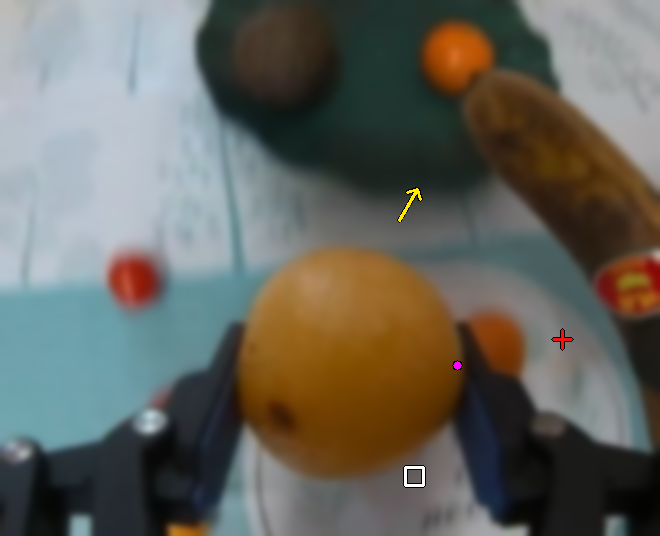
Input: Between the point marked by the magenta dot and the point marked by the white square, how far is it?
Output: Estimated: 132 mm.
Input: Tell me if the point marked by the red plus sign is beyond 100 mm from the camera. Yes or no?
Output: Yes
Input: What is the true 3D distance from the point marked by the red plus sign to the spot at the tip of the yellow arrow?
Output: About 118 mm, straight-line.
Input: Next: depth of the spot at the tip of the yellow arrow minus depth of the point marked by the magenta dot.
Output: Approximately 160 mm.
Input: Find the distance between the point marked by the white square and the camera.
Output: 201 mm, roughly.
